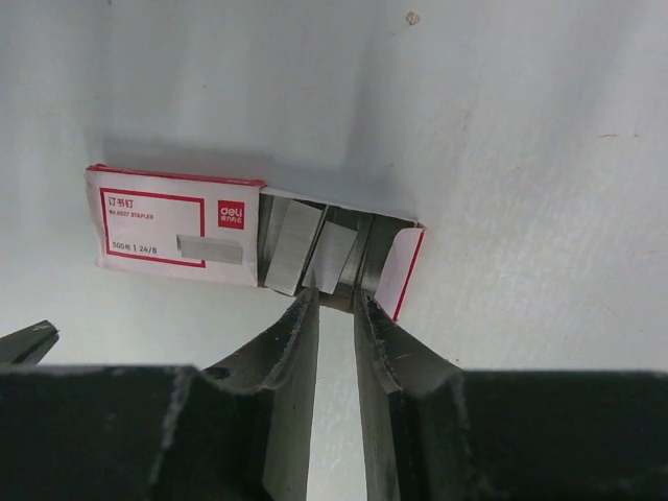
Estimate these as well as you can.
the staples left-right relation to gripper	Left.
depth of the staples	0.151m.
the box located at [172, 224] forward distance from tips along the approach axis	0.023m.
